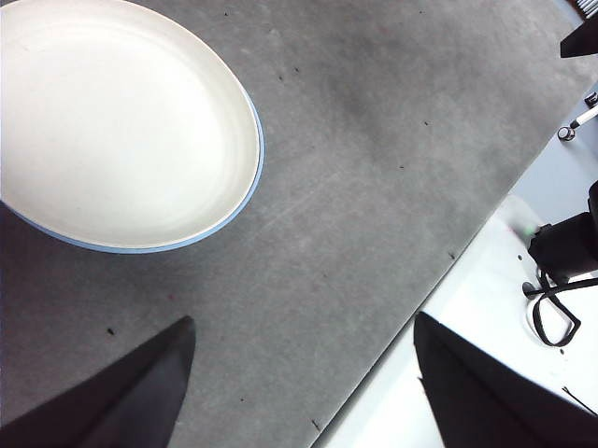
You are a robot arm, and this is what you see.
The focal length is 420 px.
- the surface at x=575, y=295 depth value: 49.5 cm
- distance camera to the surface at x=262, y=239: 34.9 cm
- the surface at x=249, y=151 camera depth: 32.2 cm
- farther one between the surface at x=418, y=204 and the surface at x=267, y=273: The surface at x=418, y=204
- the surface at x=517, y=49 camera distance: 64.7 cm
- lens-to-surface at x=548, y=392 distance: 8.0 cm
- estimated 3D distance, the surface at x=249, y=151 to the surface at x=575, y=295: 41.8 cm
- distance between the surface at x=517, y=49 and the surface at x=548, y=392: 69.7 cm
